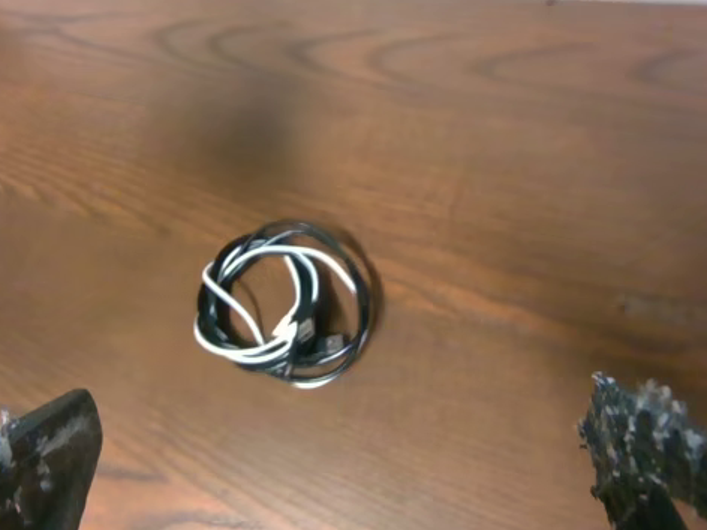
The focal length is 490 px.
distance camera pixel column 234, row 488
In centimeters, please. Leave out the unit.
33.9
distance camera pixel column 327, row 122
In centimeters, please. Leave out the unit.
46.9
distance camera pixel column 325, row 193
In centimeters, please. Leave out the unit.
43.2
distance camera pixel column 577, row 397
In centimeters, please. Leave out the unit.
32.3
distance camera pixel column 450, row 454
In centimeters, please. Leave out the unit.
32.3
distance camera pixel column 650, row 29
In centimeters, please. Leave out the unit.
44.0
